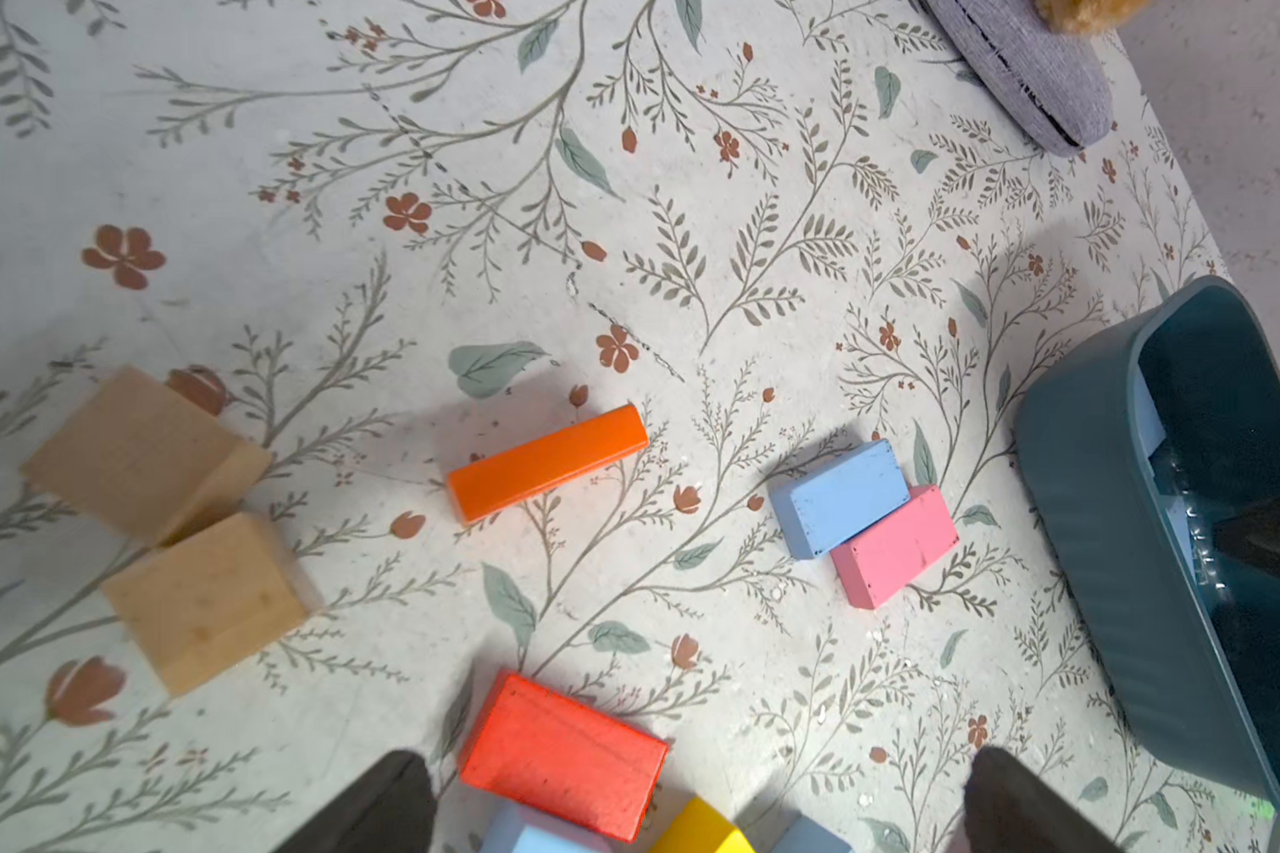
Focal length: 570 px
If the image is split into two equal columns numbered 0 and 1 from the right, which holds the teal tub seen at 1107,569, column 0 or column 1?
column 0

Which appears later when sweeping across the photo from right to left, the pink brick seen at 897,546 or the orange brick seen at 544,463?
the orange brick

